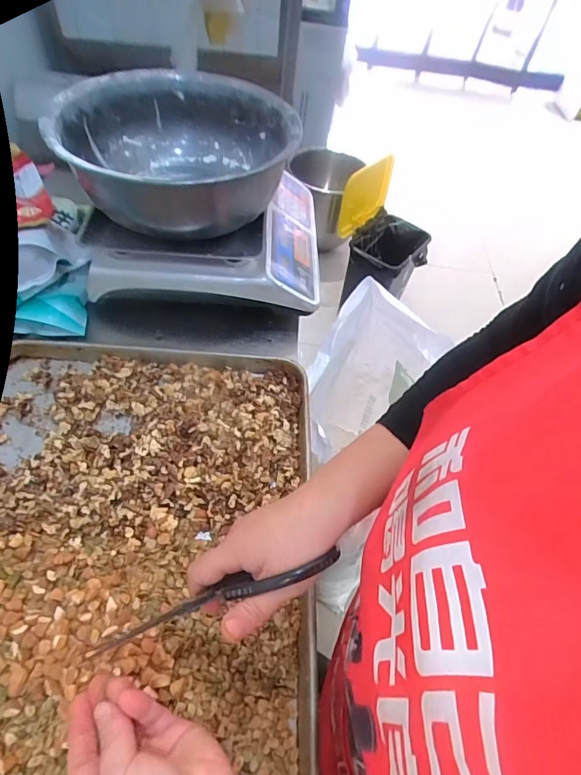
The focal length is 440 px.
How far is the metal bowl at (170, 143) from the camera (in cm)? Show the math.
Edge pixels: (38, 124), (298, 148)
Actual size: about 36.9 cm
Apparent size = sqrt((298 - 38)^2 + (148 - 124)^2) = 261 px
Depth = focal length * actual size / apparent size = 440 * 36.9 / 261 = 62.2 cm
